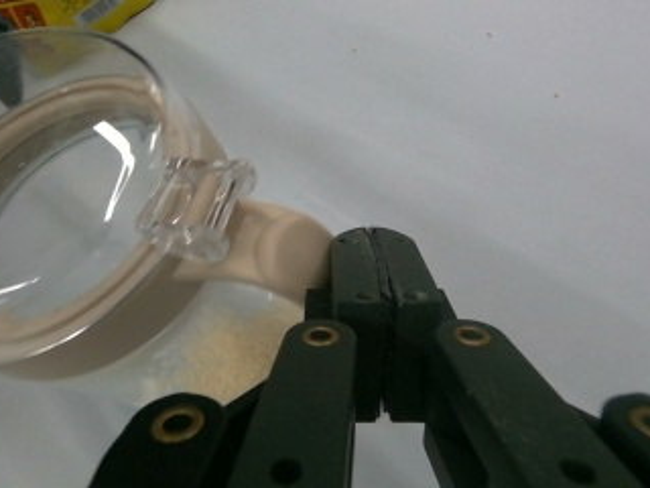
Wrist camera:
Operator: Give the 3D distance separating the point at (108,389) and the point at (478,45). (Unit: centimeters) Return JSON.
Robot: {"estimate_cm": 23.7}
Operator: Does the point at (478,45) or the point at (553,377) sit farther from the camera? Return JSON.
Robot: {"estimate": "point at (478,45)"}
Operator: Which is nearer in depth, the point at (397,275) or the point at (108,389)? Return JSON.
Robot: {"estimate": "point at (397,275)"}
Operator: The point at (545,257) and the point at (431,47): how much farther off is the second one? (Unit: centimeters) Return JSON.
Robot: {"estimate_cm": 6.5}
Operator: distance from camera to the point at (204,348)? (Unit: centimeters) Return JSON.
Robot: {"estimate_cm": 18.1}
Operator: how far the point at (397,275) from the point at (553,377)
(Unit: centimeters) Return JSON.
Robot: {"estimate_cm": 9.7}
